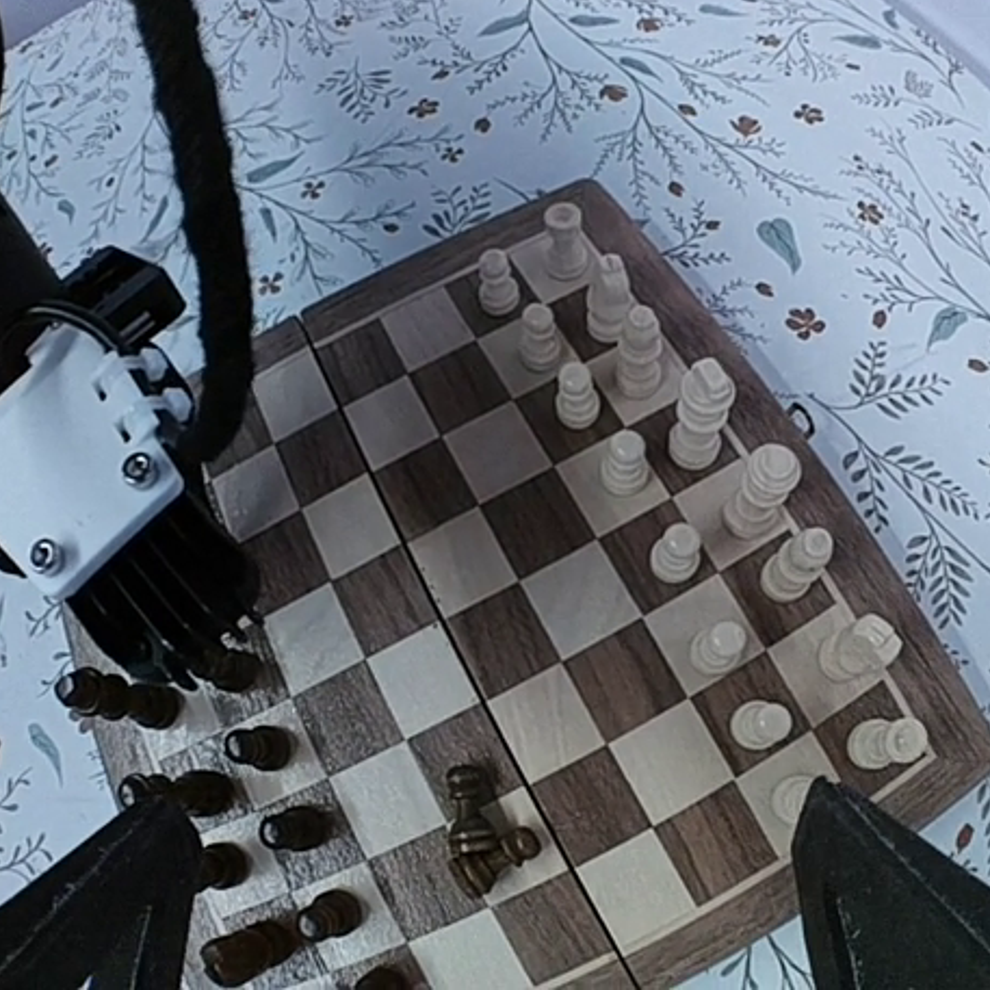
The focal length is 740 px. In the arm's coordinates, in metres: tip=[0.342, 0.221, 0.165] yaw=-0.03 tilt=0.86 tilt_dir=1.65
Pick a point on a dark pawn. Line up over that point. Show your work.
Dark pawn: at (265, 746)
Going straight down, the gripper lands at: (544, 801)
Offset right in the image ≈ -0.087 m
Offset up in the image ≈ 0.017 m
Image right, in the arm's axes = (cos(yaw), sin(yaw)) = (cos(-0.03), sin(-0.03)) = (1.000, -0.030)
Image up, in the arm's axes = (-sin(yaw), cos(yaw)) = (0.030, 1.000)
Move = offset right × image right + offset up × image up = -0.087 × (1.000, -0.030) + 0.017 × (0.030, 1.000) = (-0.086, 0.020) m
Target = tip + move = (0.342, 0.221) + (-0.086, 0.020) = (0.256, 0.241) m
Length of the move = √((-0.086)² + 0.020²) = 0.088 m
Lined up before moving (within 0.02 m)? 0.088 ≥ 0.02, so no
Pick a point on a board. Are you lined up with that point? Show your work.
Board: at (466, 605)
Going straight down, the gripper lands at: (544, 801)
Offset right in the image ≈ -0.024 m
Offset up in the image ≈ 0.065 m
Image right, in the arm's axes = (cos(yaw), sin(yaw)) = (cos(-0.03), sin(-0.03)) = (1.000, -0.030)
Image up, in the arm's axes = (-sin(yaw), cos(yaw)) = (0.030, 1.000)
Move = offset right × image right + offset up × image up = -0.024 × (1.000, -0.030) + 0.065 × (0.030, 1.000) = (-0.022, 0.066) m
Target = tip + move = (0.342, 0.221) + (-0.022, 0.066) = (0.320, 0.287) m
Length of the move = √((-0.022)² + 0.066²) = 0.070 m
Lined up (within 0.02 m)? 0.070 ≥ 0.02, so no
